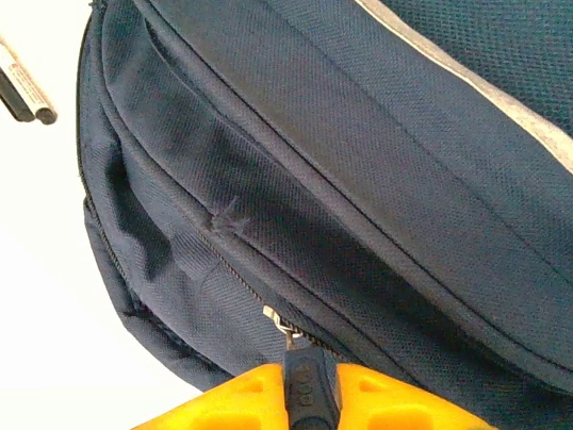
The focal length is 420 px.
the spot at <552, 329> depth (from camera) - 0.106 metres
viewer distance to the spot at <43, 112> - 0.294 metres
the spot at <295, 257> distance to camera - 0.128 metres
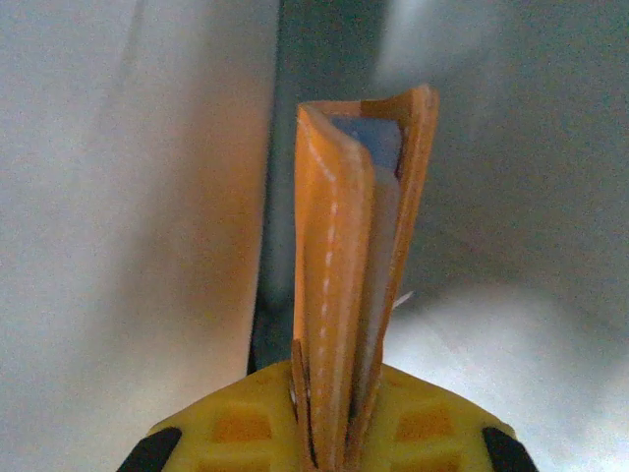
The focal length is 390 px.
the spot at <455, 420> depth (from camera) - 0.066 metres
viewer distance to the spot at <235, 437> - 0.070 metres
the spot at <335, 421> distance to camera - 0.060 metres
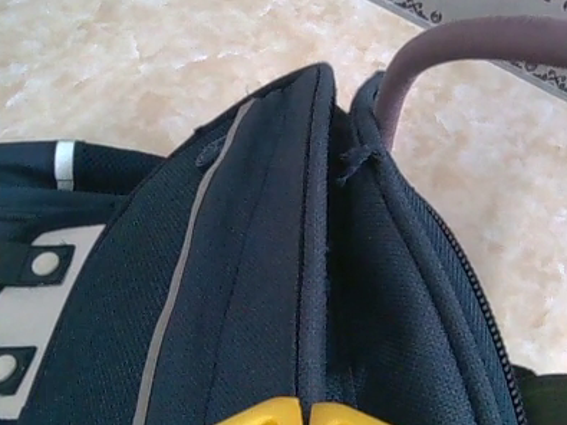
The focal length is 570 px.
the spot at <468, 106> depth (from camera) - 0.521 metres
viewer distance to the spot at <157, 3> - 0.536 metres
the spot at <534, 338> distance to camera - 0.399 metres
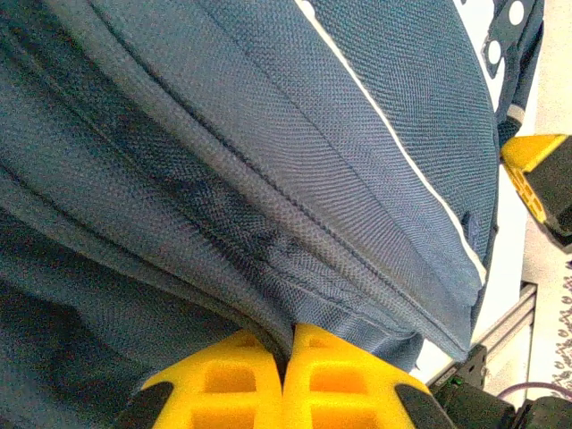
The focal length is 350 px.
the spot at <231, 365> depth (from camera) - 0.072 metres
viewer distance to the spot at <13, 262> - 0.075 metres
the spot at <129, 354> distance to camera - 0.088 metres
